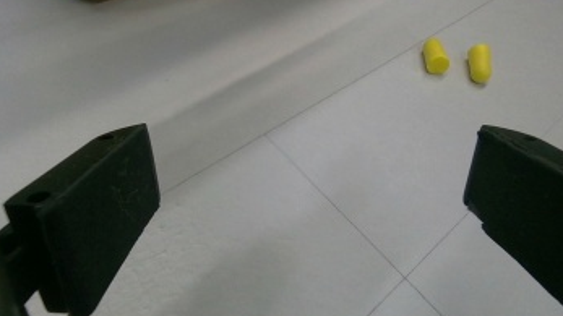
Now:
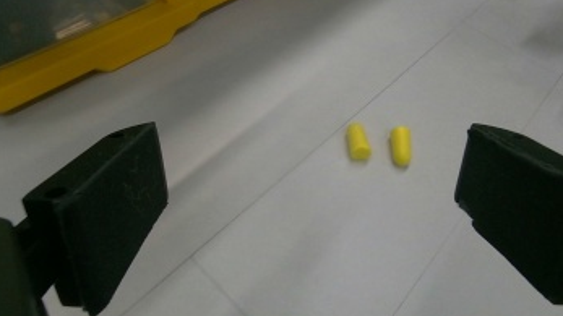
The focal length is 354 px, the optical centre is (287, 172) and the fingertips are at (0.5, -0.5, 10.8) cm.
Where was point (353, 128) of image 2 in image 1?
[431, 42]
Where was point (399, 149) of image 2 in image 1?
[479, 65]
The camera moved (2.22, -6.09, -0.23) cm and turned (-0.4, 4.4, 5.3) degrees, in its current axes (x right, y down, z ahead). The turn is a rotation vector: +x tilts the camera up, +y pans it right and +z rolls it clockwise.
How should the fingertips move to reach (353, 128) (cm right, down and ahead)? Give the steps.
Same point in image 1: (431, 42)
Lens distortion: small
Corrected for the turn = (431, 42) rotated by (0.4, -4.4, -5.3) degrees = (388, 31)
Disparity in y = 31 − 128 = -97 px
Pixels from centre = 31 − 172 = -141 px
Depth = (focal length × move down − pixels from centre × move ahead) / disparity = (354 × (-6.09) − (-141) × (-0.23)) / (-97) = (-2155.86 − 32.43) / (-97) = -2188.29 / (-97) = 22.6 cm
Right of the camera = (x − centre x) × depth / focal length = (353 − 287) × 22.6 / 354 = 4.2 cm
Down from the camera = (y − centre y) × depth / focal length = (128 − 172) × 22.6 / 354 = -2.8 cm
From the fingertips = (right, down, depth) − fingertips = (4.2, -2.8, 22.6) − (0.5, -0.5, 10.8) = (3.7, -2.3, 11.8) cm
Would the fingertips close on that exact spot? no
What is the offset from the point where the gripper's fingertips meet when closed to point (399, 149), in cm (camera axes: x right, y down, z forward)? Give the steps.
Same point in image 1: (479, 65)
Lens distortion: small
Corrected for the turn = (479, 65) rotated by (0.4, -4.4, -5.3) degrees = (435, 51)
Disparity in y = 51 − 149 = -98 px
Pixels from centre = 51 − 172 = -121 px
Depth = (focal length × move down − pixels from centre × move ahead) / disparity = (354 × (-6.09) − (-121) × (-0.23)) / (-98) = (-2155.86 − 27.83) / (-98) = -2183.69 / (-98) = 22.3 cm
Right of the camera = (x − centre x) × depth / focal length = (399 − 287) × 22.3 / 354 = 7.1 cm
Down from the camera = (y − centre y) × depth / focal length = (149 − 172) × 22.3 / 354 = -1.4 cm
From the fingertips = (right, down, depth) − fingertips = (7.1, -1.4, 22.3) − (0.5, -0.5, 10.8) = (6.6, -0.9, 11.5) cm
Would the fingertips close on that exact spot? no
